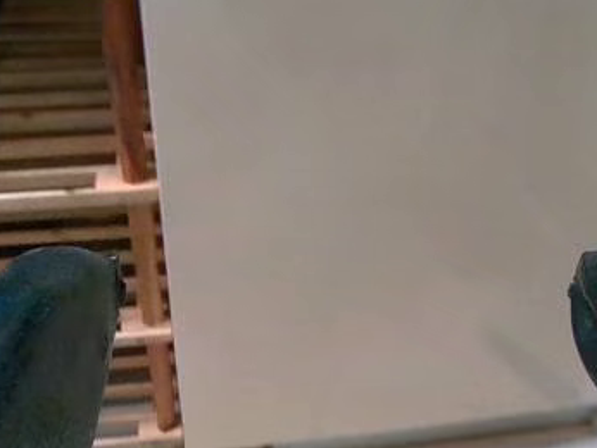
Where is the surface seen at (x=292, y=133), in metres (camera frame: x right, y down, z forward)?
(-0.005, -0.068, 0.520)

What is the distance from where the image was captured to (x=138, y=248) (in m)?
0.634

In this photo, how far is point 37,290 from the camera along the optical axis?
78mm

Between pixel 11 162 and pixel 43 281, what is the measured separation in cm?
60.1

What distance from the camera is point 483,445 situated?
3.041 feet

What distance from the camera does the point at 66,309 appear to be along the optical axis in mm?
80

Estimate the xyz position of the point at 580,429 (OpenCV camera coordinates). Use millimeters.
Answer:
(385, 282, 949)

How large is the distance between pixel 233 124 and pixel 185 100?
0.040 meters

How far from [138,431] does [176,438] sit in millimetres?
56

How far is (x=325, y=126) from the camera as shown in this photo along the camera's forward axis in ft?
1.700

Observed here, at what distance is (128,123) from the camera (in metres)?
0.537

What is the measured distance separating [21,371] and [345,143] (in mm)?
475

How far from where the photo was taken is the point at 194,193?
550mm

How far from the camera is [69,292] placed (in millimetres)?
81

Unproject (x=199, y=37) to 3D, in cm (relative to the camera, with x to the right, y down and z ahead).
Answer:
(-6.6, -12.4, 45.7)

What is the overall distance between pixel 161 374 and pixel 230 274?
210mm

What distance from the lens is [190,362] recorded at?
0.711 m

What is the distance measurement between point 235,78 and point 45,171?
8.25 inches
